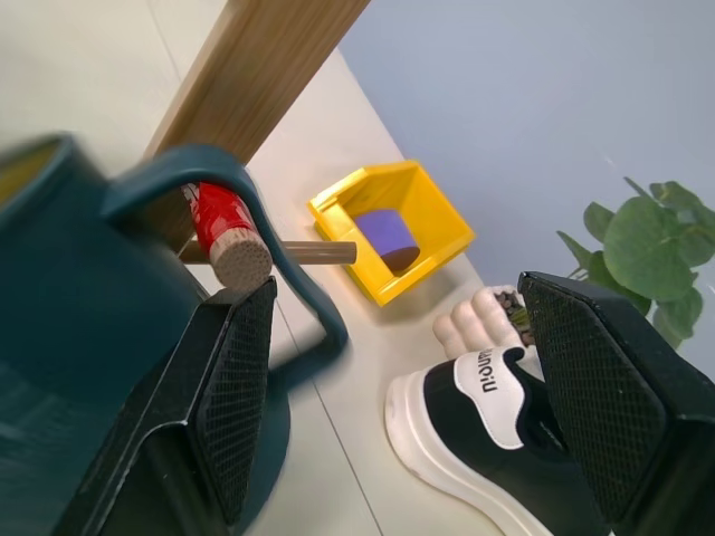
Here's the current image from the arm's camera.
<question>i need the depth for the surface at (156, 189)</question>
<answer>3.8in</answer>
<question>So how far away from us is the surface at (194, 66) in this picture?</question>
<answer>4.4in</answer>
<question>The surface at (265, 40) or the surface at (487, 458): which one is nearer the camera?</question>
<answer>The surface at (265, 40)</answer>
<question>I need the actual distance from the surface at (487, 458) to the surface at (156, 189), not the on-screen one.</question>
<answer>11.8in</answer>
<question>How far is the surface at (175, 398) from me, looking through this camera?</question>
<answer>2.4in</answer>
